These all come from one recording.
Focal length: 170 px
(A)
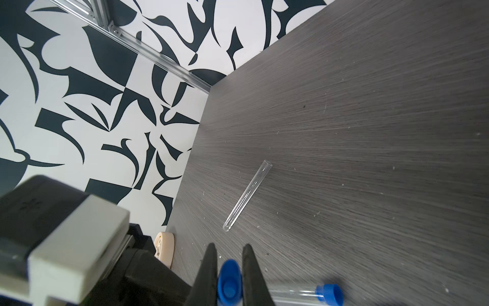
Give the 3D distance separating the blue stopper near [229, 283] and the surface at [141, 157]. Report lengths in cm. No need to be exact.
67 cm.

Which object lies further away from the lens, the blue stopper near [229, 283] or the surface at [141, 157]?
The surface at [141, 157].

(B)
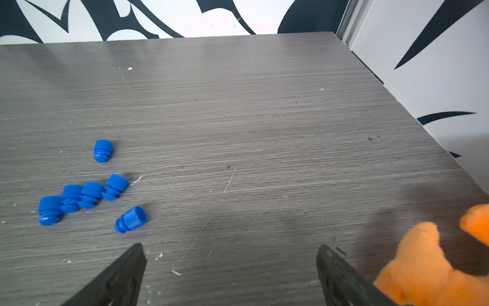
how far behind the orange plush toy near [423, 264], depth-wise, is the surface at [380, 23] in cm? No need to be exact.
24 cm.

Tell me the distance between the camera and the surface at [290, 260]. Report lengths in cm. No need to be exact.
13 cm.

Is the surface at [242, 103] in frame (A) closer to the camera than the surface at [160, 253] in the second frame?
No.

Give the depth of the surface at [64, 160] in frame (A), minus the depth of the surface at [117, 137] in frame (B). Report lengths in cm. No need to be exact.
32 cm.

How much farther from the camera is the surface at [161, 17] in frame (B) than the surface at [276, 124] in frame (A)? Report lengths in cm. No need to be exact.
6 cm.

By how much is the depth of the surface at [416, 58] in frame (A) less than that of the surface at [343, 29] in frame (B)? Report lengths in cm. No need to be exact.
23 cm.

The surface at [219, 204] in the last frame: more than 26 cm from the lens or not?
No.

